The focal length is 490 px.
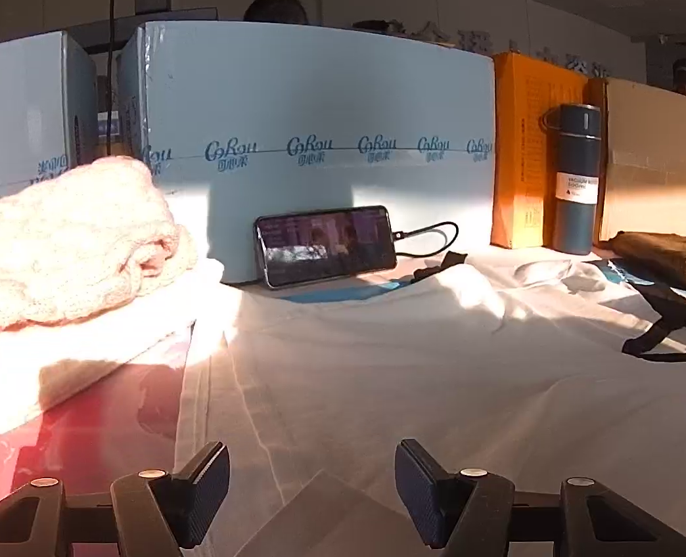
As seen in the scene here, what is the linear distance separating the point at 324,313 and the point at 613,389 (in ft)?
0.76

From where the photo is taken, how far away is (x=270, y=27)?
1.507ft

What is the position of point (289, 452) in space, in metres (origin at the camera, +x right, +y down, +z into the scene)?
(-0.026, 0.084, 0.225)

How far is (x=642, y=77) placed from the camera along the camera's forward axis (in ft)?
17.41

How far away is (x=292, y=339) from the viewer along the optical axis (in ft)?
1.17

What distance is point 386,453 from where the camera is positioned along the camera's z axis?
22.2 cm

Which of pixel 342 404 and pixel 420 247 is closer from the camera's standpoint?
pixel 342 404

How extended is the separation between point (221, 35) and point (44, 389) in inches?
14.42

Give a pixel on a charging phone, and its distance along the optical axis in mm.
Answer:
(324,244), 529 mm

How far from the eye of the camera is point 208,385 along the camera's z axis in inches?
11.55

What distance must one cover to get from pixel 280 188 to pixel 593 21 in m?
6.16

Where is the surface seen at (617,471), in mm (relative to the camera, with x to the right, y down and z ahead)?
(134, 88, 195)

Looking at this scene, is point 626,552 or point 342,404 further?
point 342,404

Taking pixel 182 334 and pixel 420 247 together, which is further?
pixel 420 247

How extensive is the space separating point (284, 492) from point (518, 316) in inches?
10.53

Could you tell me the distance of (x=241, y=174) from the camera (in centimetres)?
48.1

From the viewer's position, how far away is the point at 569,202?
2.194 ft

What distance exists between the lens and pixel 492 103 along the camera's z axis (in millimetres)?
649
